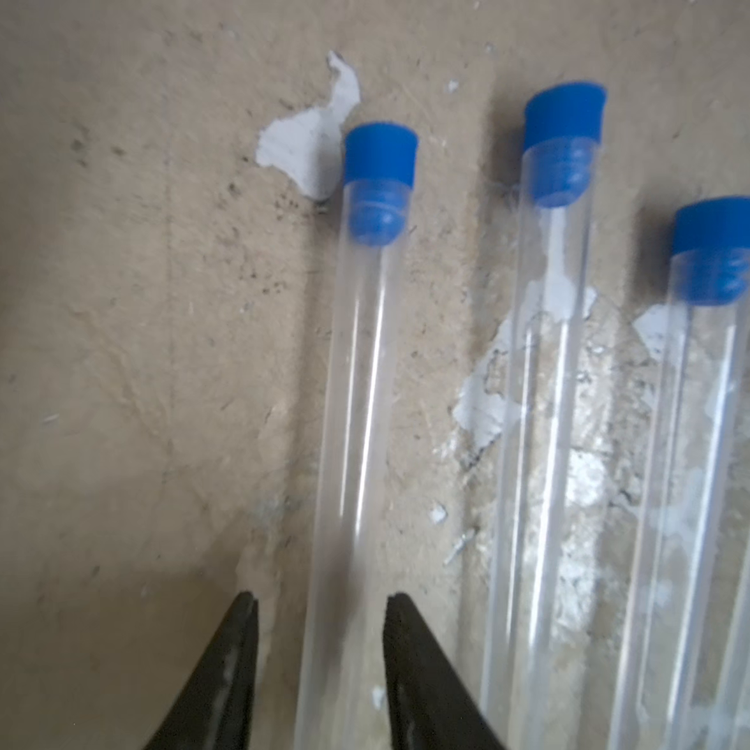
[request] Still short of the blue stopper seen at (717, 227) after the jaws advance 2 cm straight ahead?
(A) Yes
(B) No
[reply] A
[request] how much do we translate the arm in the plane perpendicular to the gripper's axis to target the test tube seen at (382, 145)
(A) 1.2 cm to the right, 8.8 cm up
(B) 1.2 cm to the right, 8.8 cm down
[reply] A
[request] left/right distance from the fingertips to the blue stopper seen at (717, 227)
(A) 8.7 cm to the right
(B) 8.7 cm to the left
[reply] A
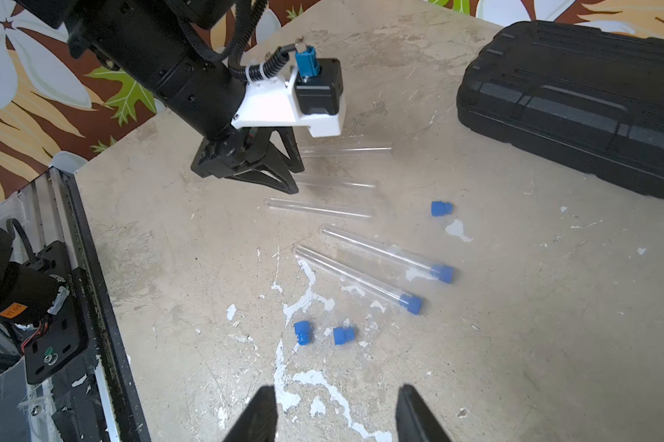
[request] Still short of the blue stopper seen at (442, 208) after the jaws advance 13 cm straight ahead?
(A) No
(B) Yes
[reply] B
[request] how much do we translate the arm in the plane perpendicular to the gripper's axis to target the black case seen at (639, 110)
(A) 28.3 cm to the left, 6.1 cm down
(B) 28.3 cm to the left, 6.1 cm up
(C) 28.3 cm to the right, 6.1 cm up
(D) 28.3 cm to the right, 6.1 cm down
[reply] C
[request] left/right distance from the fingertips to the test tube seen at (386, 291)
(A) 5.5 cm to the left
(B) 5.5 cm to the right
[reply] B
